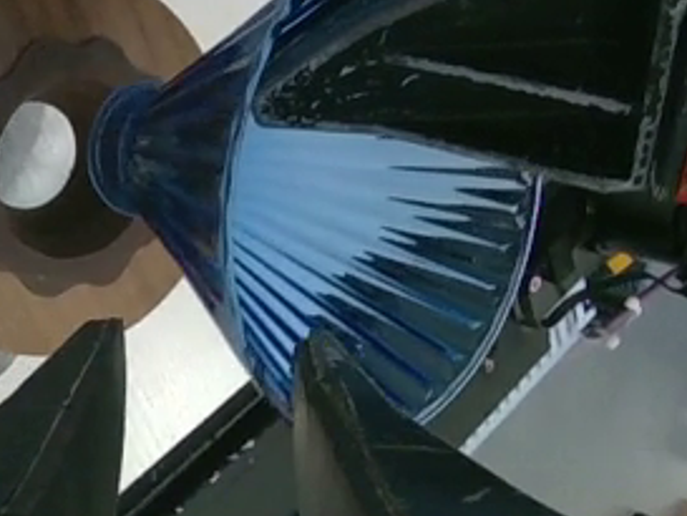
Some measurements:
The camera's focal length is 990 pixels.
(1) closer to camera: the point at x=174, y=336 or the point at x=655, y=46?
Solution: the point at x=655, y=46
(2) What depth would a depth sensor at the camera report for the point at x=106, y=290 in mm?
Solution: 259 mm
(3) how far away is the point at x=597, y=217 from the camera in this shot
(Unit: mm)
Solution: 606 mm
